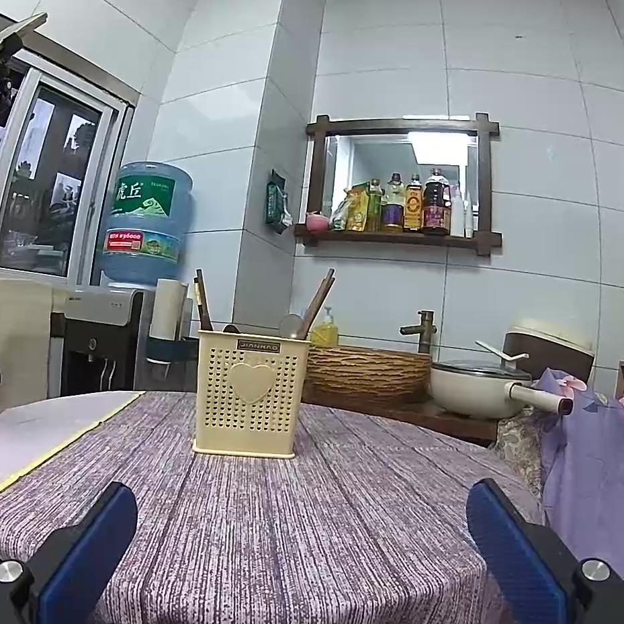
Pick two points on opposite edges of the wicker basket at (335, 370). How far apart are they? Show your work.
Actual size ≈ 12.8 cm
Edge pixels: (365, 396), (370, 348)
Apparent size = sqrt((370 - 365)^2 + (396 - 348)^2) = 48 px
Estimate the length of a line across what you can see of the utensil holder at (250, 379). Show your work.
Actual size ≈ 13.1 cm
Edge pixels: (197, 391), (300, 399)
Apparent size = sqrt((300 - 197)^2 + (399 - 391)^2) = 103 px
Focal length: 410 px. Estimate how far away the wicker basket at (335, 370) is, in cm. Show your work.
Depth = focal length * actual size / apparent size = 410 * 12.8 / 48 = 109.3 cm
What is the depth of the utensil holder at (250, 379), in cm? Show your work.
Depth = focal length * actual size / apparent size = 410 * 13.1 / 103 = 52.1 cm
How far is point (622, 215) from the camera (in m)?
1.116
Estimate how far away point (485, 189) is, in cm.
129.4
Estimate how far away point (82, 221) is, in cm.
123.0
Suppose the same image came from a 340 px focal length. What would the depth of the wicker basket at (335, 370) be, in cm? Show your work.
Depth = focal length * actual size / apparent size = 340 * 12.8 / 48 = 90.7 cm
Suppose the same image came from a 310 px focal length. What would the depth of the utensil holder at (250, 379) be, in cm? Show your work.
Depth = focal length * actual size / apparent size = 310 * 13.1 / 103 = 39.4 cm
